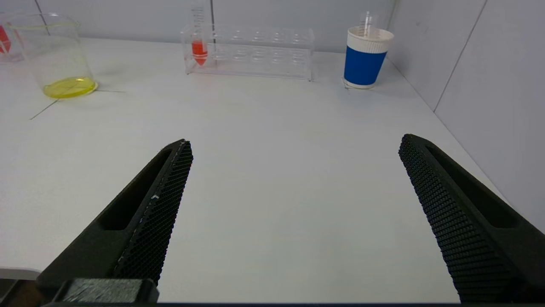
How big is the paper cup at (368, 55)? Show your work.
True span ≈ 8.9 cm
Edge pixels: (365, 88), (370, 36)
Span in the image = sqrt((370 - 365)^2 + (88 - 36)^2) = 52 px
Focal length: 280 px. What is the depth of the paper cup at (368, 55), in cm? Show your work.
Distance from the camera = focal length * true span / span in the image = 280 * 8.9 / 52 = 47.9 cm
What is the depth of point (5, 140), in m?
0.338
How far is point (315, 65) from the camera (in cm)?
58.0
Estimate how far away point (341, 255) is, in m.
0.239
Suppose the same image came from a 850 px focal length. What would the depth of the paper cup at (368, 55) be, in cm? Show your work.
Distance from the camera = focal length * true span / span in the image = 850 * 8.9 / 52 = 145.5 cm
